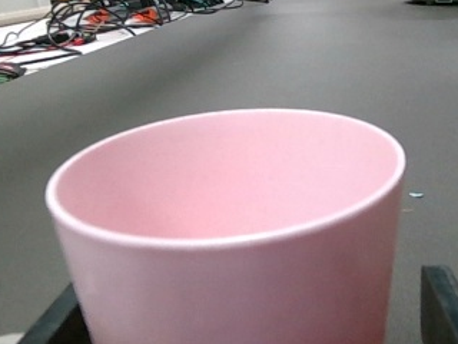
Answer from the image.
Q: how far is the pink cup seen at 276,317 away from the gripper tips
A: Estimated at 76 mm.
